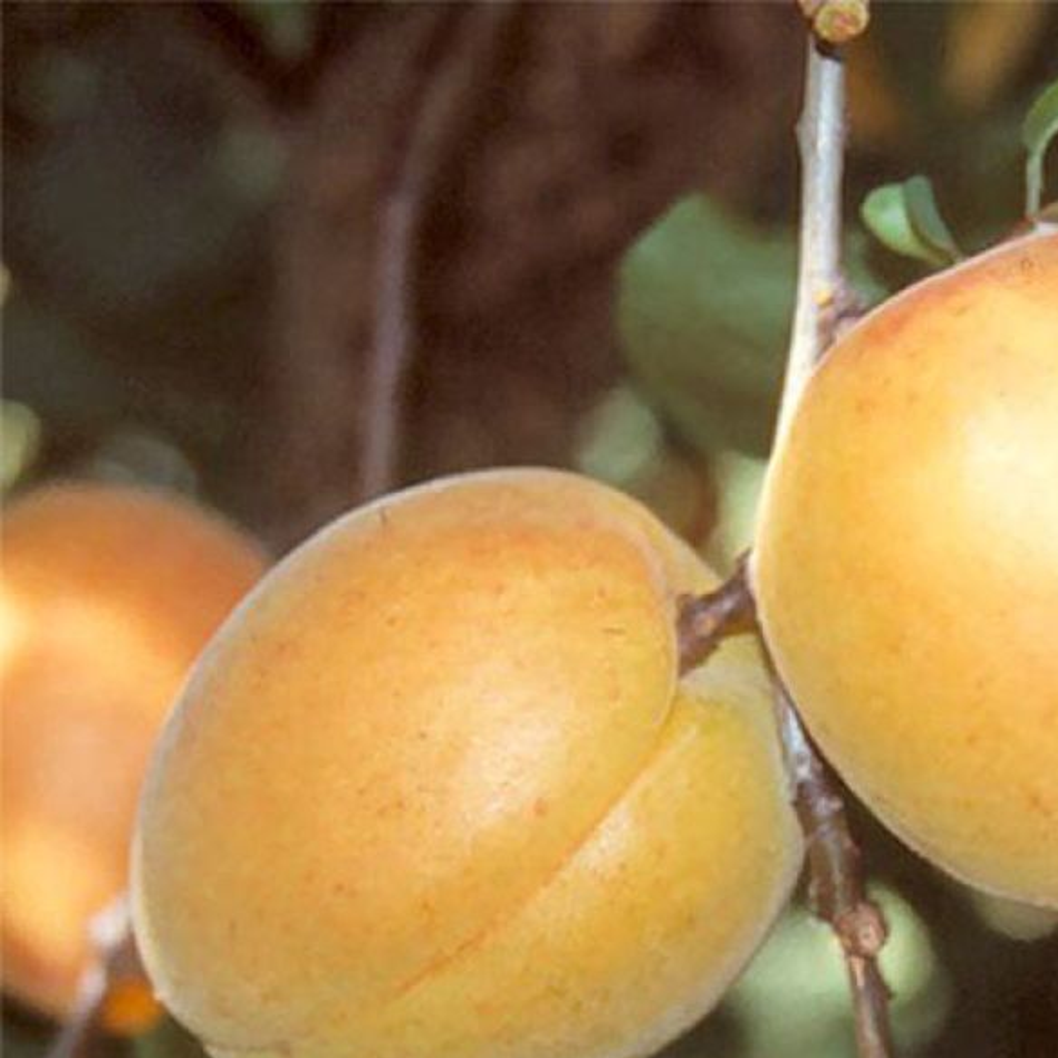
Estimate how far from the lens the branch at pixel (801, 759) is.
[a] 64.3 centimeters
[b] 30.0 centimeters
b
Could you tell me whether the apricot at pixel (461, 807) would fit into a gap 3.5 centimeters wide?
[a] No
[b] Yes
a
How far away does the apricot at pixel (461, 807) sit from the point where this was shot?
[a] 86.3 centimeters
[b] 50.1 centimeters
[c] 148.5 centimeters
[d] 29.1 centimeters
d
